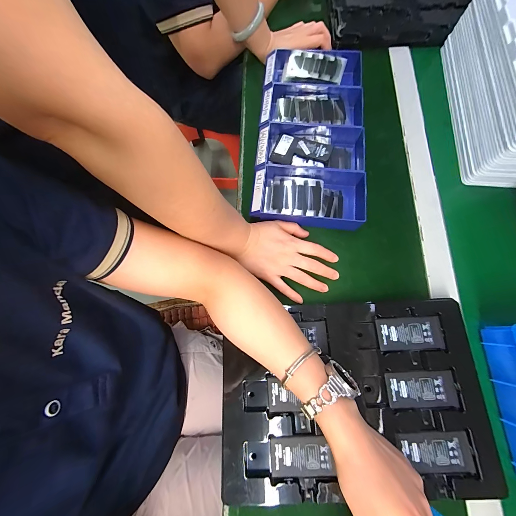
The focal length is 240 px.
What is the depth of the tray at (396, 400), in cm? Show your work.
Endpoints: (222, 409), (487, 411)
Physical size: about 35.5 cm
Size in pixels = sqrt((487 - 222)^2 + (411 - 409)^2) = 265 px
Depth = focal length * physical size / size in pixels = 240 * 35.5 / 265 = 32.2 cm
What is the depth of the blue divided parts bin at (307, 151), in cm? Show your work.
Endpoints: (311, 50), (310, 227)
Physical size: about 31.5 cm
Size in pixels = sqrt((311 - 310)^2 + (227 - 50)^2) = 177 px
Depth = focal length * physical size / size in pixels = 240 * 31.5 / 177 = 42.7 cm
